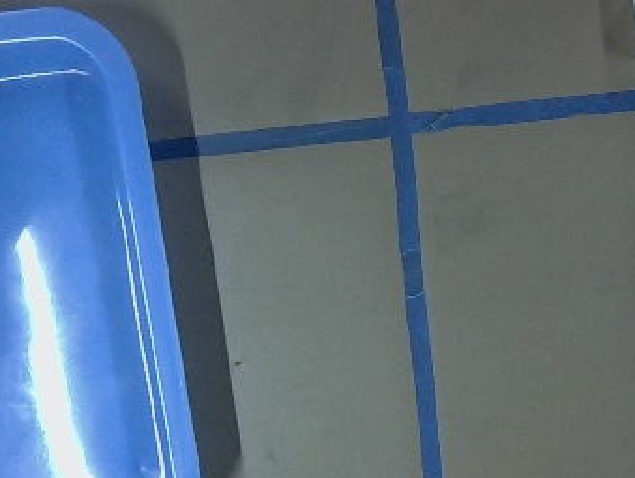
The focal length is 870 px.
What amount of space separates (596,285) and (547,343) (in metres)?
0.038

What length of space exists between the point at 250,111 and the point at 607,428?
24.0cm

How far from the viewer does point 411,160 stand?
0.423m

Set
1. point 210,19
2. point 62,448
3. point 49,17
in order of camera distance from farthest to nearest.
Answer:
point 62,448 → point 210,19 → point 49,17

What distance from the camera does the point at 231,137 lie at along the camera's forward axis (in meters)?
0.429

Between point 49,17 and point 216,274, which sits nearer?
point 49,17

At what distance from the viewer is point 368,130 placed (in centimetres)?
42.3

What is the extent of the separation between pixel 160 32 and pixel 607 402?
285 millimetres

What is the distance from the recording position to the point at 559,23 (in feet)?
1.339

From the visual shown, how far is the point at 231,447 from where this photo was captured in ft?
1.480

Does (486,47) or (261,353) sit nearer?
(486,47)

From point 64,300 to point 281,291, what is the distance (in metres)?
0.108

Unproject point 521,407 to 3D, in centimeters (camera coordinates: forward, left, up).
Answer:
(43.5, -10.4, -8.6)

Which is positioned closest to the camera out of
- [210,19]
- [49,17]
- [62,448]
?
[49,17]

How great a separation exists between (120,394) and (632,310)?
0.860 feet

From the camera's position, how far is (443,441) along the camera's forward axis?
1.448 feet

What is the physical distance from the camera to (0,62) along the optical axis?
16.57 inches

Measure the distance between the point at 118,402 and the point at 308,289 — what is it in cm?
11.3

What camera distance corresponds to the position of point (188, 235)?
0.438 metres

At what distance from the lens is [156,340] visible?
1.363 ft

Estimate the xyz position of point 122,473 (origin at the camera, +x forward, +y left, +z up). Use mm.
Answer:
(458, 101, -122)

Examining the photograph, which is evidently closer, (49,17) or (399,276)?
(49,17)

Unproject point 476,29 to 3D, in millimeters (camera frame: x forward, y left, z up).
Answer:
(412, -75, 99)
